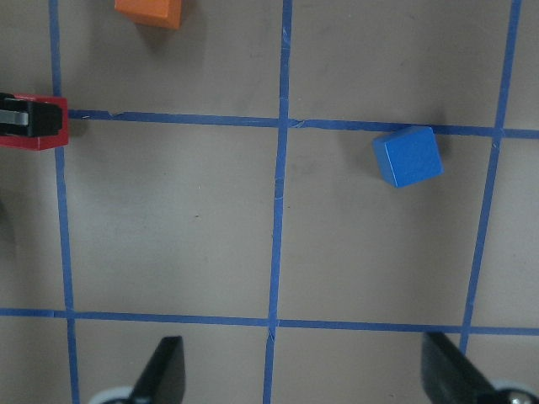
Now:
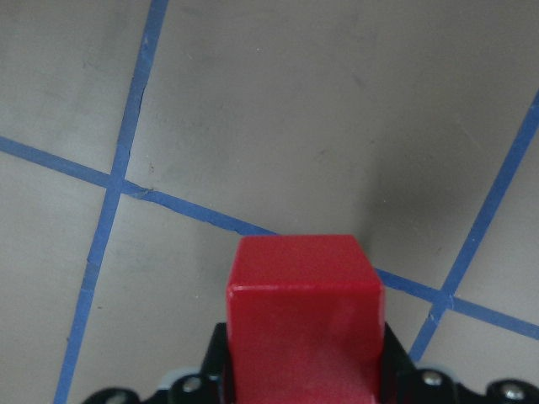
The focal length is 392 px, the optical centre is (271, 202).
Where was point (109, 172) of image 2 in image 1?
[278, 117]
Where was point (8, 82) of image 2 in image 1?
[206, 80]
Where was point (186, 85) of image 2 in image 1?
[313, 49]
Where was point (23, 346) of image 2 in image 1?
[244, 251]
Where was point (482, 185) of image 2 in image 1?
[498, 55]
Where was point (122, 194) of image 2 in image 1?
[288, 128]
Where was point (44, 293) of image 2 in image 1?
[251, 209]
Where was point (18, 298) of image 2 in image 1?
[236, 218]
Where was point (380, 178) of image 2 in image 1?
[439, 69]
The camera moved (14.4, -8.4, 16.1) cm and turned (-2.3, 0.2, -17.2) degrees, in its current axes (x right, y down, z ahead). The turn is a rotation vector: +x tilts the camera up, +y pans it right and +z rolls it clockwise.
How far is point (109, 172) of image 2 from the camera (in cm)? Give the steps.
Match in image 1: (278, 117)
Lens distortion: small
Corrected for the turn = (278, 117) rotated by (2.3, -0.2, 17.2) degrees = (304, 106)
Shift in x = 304 - 109 = 195 px
Pixels from centre = 304 - 271 = 33 px
Depth = (focal length · move right - pixels from centre · move ahead) / shift = (392 · 14.4 - 33 · 16.1) / 195 = (5644.8 - 531.3) / 195 = 5113.5 / 195 = 26.2 cm
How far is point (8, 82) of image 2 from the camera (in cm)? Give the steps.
Match in image 1: (206, 80)
Lens distortion: small
Corrected for the turn = (206, 80) rotated by (2.3, -0.2, 17.2) degrees = (246, 48)
Shift in x = 246 - 8 = 238 px
Pixels from centre = 246 - 271 = -25 px
Depth = (focal length · move right - pixels from centre · move ahead) / shift = (392 · 14.4 - (-25) · 16.1) / 238 = (5644.8 - (-402.5)) / 238 = 6047.3 / 238 = 25.4 cm
